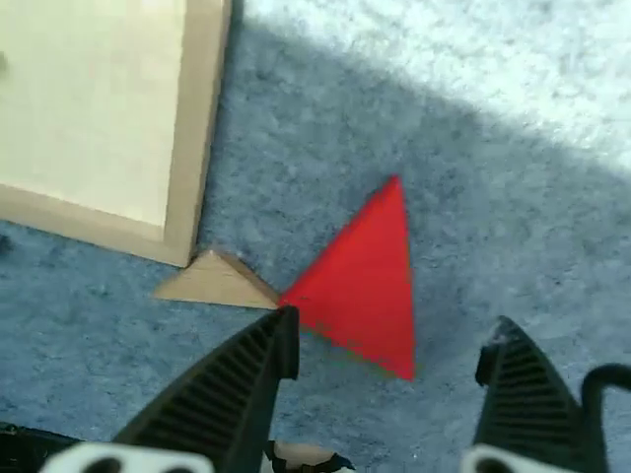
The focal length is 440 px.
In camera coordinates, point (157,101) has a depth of 13.2 cm.
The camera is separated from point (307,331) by 18.6 cm.
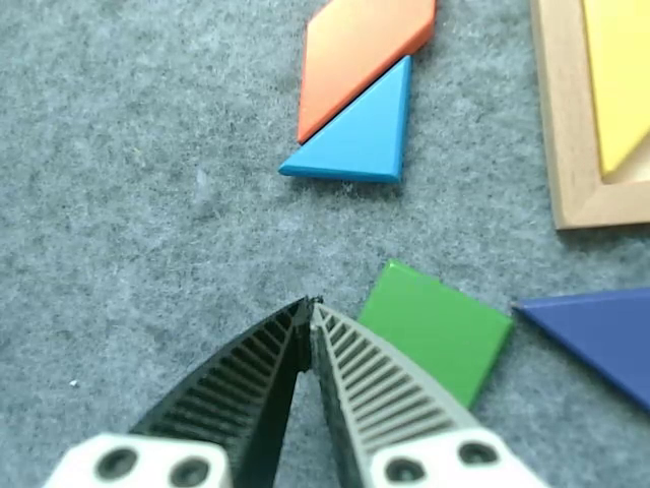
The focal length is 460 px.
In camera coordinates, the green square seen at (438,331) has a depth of 11.9 cm.
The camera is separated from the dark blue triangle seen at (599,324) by 11.2 cm.
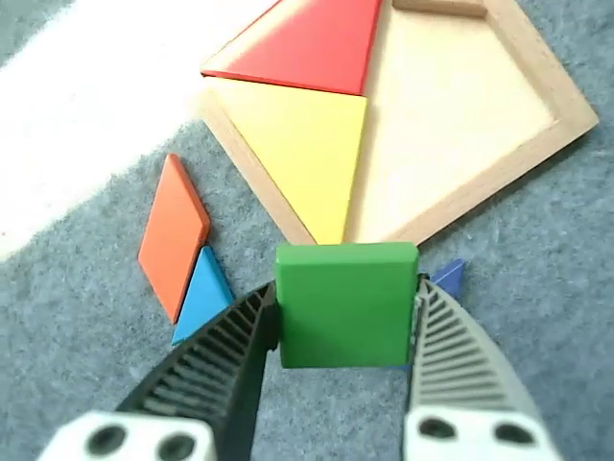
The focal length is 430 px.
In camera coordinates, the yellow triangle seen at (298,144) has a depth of 17.6 cm.
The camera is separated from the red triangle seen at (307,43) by 17.2 cm.
